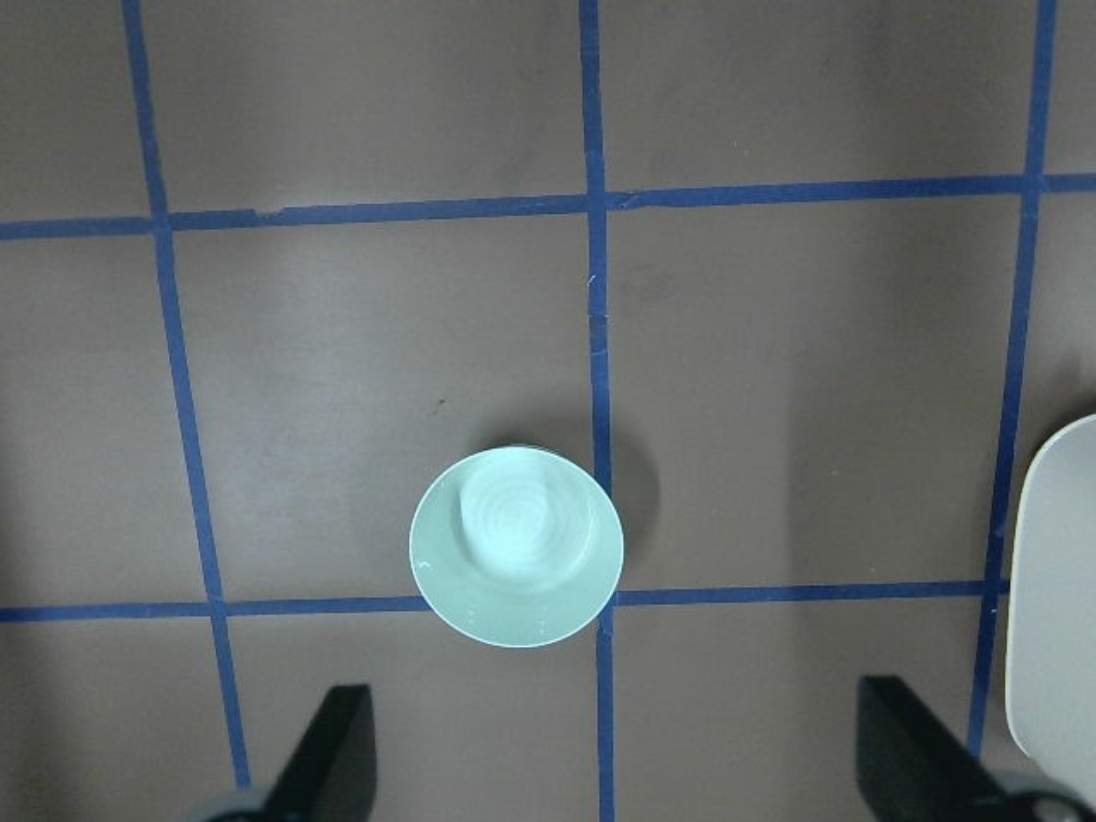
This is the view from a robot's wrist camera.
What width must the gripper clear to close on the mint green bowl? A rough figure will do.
Just about 12 cm.

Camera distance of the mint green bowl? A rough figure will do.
Roughly 48 cm.

